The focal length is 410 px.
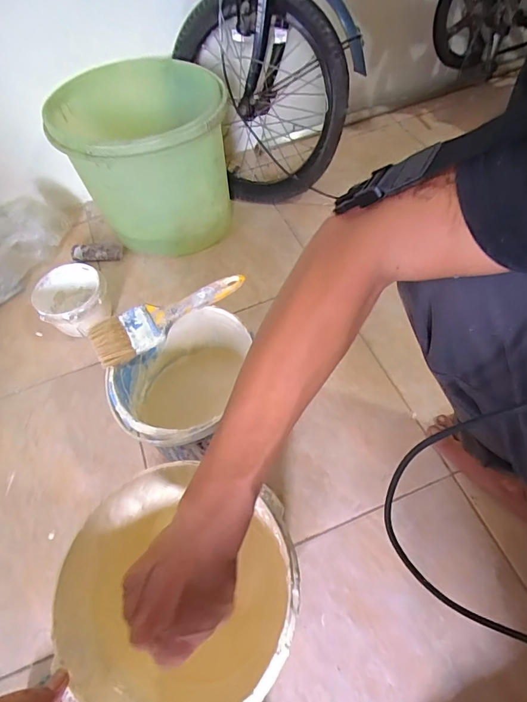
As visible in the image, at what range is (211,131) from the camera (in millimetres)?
638

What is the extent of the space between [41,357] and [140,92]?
1.672ft

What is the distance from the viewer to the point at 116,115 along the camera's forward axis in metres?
0.77

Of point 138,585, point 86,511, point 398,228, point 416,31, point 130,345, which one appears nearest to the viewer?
point 398,228

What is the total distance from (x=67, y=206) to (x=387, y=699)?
3.222ft

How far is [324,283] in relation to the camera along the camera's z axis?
0.29 meters

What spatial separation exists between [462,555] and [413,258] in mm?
417

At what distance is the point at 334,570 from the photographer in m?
0.51

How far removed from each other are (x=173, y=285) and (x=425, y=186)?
0.61 meters

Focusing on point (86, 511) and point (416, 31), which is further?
point (416, 31)

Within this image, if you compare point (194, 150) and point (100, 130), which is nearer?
point (194, 150)

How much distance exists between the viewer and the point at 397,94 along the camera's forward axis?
0.96 m

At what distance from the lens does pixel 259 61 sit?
2.253 feet

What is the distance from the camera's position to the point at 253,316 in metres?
0.73

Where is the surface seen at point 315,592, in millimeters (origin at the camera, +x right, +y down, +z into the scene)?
(63, 292, 496)

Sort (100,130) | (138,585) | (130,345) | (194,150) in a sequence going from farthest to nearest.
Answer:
(100,130)
(194,150)
(130,345)
(138,585)

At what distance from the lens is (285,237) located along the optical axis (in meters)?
0.81

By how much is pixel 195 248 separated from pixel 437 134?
0.62 metres

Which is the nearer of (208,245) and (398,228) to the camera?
(398,228)

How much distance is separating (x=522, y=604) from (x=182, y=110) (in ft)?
2.99

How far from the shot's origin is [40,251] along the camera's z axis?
31.28 inches

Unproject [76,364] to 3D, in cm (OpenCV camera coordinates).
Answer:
(-31.6, 2.3, 69.5)

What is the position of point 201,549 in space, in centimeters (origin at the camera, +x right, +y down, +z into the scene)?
(-4.3, 13.8, 28.6)
